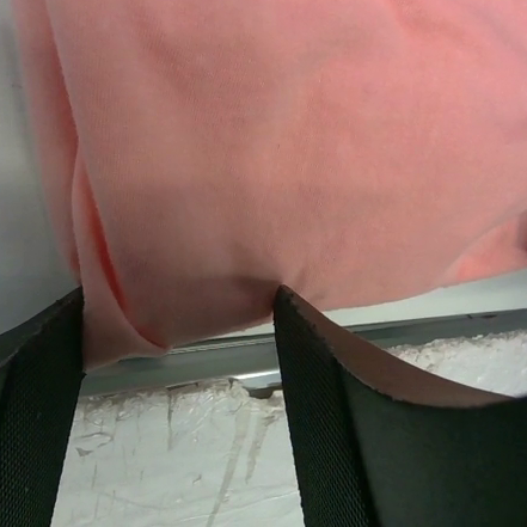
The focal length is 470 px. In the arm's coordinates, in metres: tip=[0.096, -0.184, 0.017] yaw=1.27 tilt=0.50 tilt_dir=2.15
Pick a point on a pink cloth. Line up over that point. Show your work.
Pink cloth: pixel (342, 127)
Where the gripper would land: (176, 320)
Gap right in the picture ≈ 0.051 m
Gap up in the picture ≈ 0.059 m
Picture right, in the arm's axes = (cos(yaw), sin(yaw)) = (cos(1.27), sin(1.27)) = (0.296, 0.955)
Picture up, in the arm's axes = (-sin(yaw), cos(yaw)) = (-0.955, 0.296)
Move = gap right * picture right + gap up * picture up = 0.051 * (0.296, 0.955) + 0.059 * (-0.955, 0.296) = (-0.041, 0.066) m
New position = tip + move = (0.096, -0.184) + (-0.041, 0.066) = (0.055, -0.118) m
Length of the move = sqrt((-0.041)^2 + 0.066^2) = 0.078 m
Lined up to begin with (within 0.02 m)? 0.078 >= 0.02, so no
